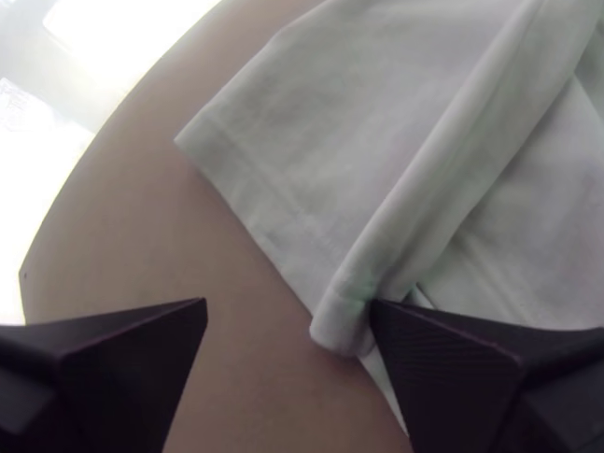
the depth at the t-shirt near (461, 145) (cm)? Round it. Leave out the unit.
11
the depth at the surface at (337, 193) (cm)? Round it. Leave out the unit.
13
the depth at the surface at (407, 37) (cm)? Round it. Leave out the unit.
14
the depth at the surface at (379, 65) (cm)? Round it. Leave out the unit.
14
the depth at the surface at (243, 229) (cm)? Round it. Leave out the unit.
14
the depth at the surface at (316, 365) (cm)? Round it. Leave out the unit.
11
